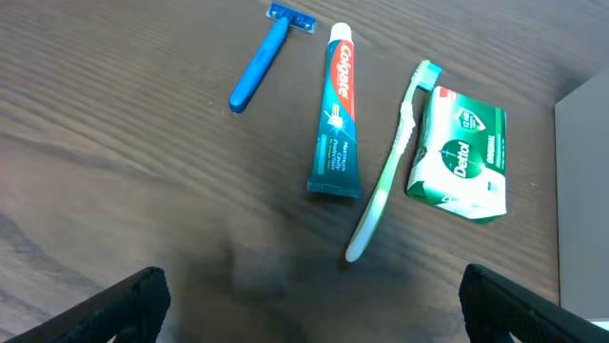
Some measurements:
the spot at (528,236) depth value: 20.8 cm.
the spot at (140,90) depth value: 21.1 cm.
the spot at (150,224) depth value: 17.2 cm.
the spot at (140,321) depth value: 8.2 cm.
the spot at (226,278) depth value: 16.6 cm.
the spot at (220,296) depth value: 16.2 cm.
